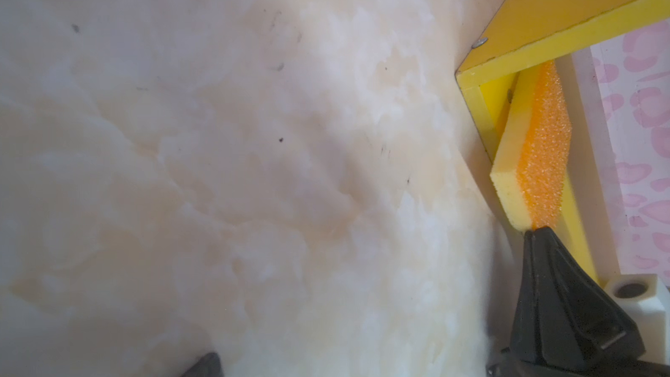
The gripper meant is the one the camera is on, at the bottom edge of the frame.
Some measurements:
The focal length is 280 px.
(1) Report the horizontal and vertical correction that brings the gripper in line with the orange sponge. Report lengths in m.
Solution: right by 0.110, up by 0.029
